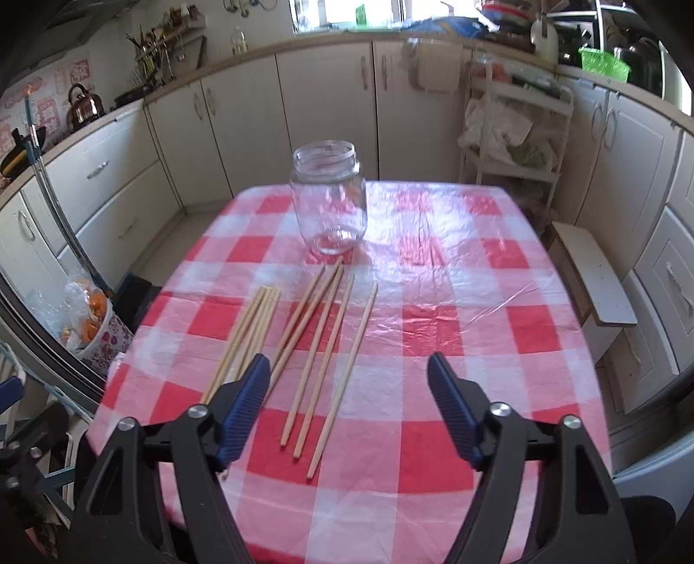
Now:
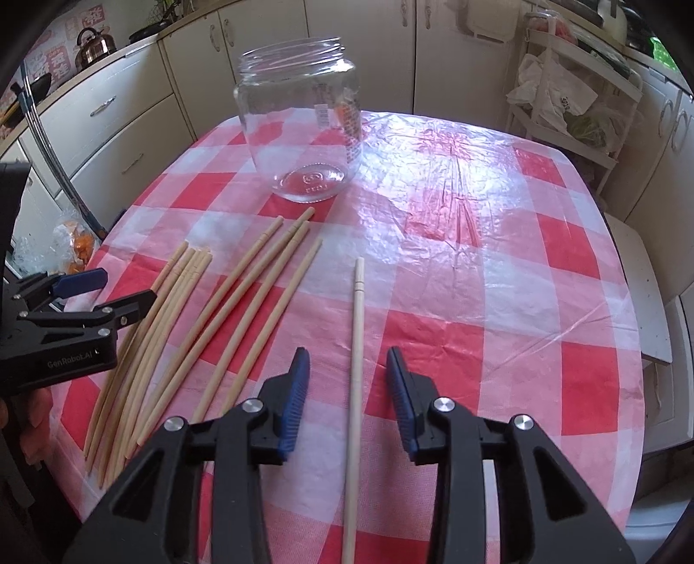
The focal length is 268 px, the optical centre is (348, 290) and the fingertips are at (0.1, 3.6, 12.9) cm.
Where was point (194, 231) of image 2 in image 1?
[259, 277]
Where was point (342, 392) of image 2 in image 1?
[388, 348]
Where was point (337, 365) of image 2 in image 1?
[382, 335]
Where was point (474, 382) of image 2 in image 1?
[457, 332]
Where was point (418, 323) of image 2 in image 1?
[419, 309]
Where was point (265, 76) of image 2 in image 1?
[311, 177]
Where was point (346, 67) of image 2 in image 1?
[358, 167]
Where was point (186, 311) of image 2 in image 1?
[273, 325]
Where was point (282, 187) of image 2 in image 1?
[317, 245]
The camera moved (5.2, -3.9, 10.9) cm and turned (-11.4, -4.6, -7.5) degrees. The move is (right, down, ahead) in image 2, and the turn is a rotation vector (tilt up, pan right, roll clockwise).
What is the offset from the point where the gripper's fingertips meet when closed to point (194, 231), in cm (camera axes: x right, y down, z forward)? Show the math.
In image 1: (259, 277)
Lens distortion: too large to triangulate
Depth: about 19.0 cm
Right of the camera: about -12.7 cm
Down from the camera: about -4.8 cm
Offset = (right, down, depth) - fingertips = (-12.7, -4.8, 19.0) - (0.1, 3.6, 12.9) = (-12.8, -8.4, 6.1) cm
Is that point where the fingertips would close? no
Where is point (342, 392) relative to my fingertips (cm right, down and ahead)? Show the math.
In image 1: (388, 348)
Lens distortion: small
With the camera's turn undone = (388, 348) rotated by (11.4, 4.6, 7.5) degrees = (405, 300)
Disparity in y = 300 - 392 = -92 px
Pixels from centre = 300 - 290 = 10 px
Depth = (focal length * move down - pixels from centre * move ahead) / disparity = (268 * (-3.9) - 10 * 10.9) / (-92) = (-1045.2 - 109) / (-92) = -1154.2 / (-92) = 12.5 cm
Right of the camera: about -0.3 cm
Down from the camera: about 5.1 cm
Offset = (right, down, depth) - fingertips = (-0.3, 5.1, 12.5) - (0.1, 3.6, 12.9) = (-0.4, 1.5, -0.4) cm
Is that point where the fingertips would close? maybe
